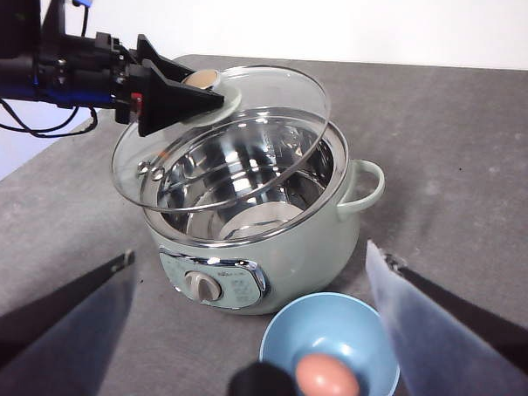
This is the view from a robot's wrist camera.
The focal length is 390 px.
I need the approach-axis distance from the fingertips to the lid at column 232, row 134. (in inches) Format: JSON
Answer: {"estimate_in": 15.1}
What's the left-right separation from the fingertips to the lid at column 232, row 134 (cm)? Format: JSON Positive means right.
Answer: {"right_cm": -2.9}
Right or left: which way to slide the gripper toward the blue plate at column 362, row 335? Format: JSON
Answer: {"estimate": "right"}
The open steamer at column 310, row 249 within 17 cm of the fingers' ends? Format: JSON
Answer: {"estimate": false}
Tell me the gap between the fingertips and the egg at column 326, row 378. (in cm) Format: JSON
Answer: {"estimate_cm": 26.3}
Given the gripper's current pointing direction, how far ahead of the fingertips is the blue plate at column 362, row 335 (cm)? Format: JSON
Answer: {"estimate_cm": 18.6}
